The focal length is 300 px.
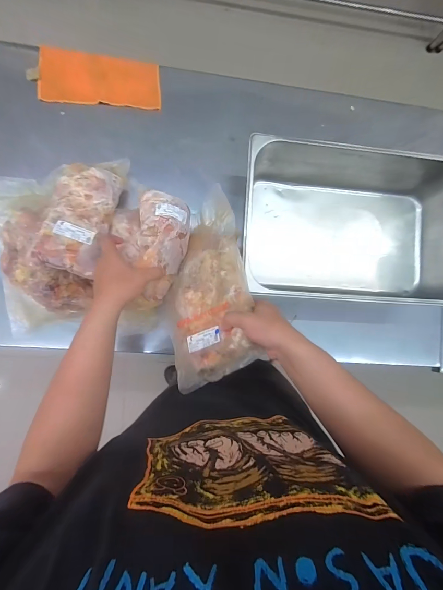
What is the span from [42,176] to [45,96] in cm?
18.4

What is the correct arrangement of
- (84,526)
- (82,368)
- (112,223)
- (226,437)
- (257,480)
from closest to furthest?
(84,526) → (257,480) → (226,437) → (82,368) → (112,223)

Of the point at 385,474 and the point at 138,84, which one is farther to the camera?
the point at 138,84

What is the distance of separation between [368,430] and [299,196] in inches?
22.92

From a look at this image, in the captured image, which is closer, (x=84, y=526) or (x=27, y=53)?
(x=84, y=526)

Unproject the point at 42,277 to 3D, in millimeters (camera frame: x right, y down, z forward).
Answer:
(-381, -36, 634)

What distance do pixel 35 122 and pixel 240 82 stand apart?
0.480 metres

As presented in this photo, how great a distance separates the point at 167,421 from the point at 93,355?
8.99 inches

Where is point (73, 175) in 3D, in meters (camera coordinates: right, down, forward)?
(-0.299, -0.240, 0.609)

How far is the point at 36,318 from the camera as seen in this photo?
2.169 feet

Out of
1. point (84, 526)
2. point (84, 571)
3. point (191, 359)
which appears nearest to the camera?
point (84, 571)

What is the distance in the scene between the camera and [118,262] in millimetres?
517

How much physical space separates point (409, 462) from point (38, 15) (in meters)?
2.533

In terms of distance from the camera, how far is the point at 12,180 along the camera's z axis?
673 millimetres

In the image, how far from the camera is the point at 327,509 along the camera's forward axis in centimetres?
23.4

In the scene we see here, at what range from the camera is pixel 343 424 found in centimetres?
40.5

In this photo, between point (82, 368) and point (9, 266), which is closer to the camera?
point (82, 368)

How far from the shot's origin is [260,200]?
2.507 ft

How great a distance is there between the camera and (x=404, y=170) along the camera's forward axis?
0.735 metres

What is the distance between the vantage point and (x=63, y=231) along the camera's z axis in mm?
569

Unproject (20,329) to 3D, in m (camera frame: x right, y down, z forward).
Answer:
(-0.446, 0.077, 0.658)

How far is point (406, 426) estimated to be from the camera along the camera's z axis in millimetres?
388

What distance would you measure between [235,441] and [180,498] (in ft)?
0.337
